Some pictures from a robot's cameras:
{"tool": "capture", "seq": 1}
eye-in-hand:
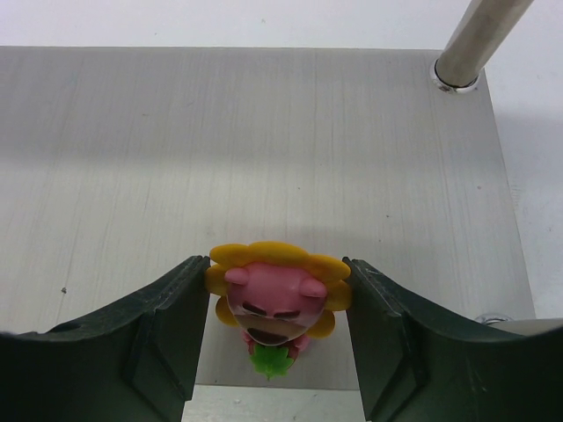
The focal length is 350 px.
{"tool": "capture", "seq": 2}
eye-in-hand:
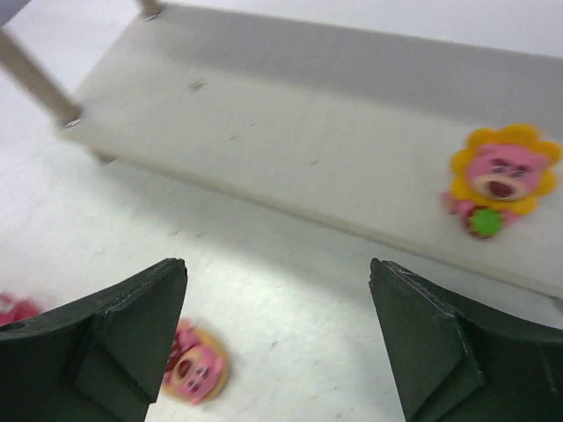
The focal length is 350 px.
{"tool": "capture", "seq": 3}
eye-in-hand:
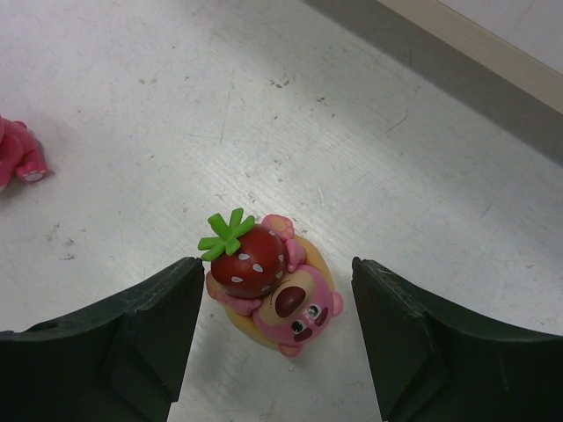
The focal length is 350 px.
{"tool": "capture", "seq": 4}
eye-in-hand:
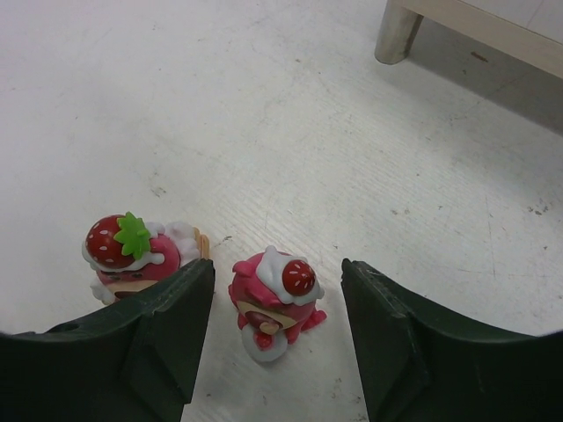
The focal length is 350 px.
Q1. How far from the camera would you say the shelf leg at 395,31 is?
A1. The shelf leg at 395,31 sits about 21.2 cm away.

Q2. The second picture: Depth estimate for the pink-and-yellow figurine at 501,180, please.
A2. About 19.3 cm.

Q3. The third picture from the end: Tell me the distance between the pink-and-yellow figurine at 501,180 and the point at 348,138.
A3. Straight line: 11.7 cm.

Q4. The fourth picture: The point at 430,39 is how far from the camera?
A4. It's roughly 24.1 cm from the lens.

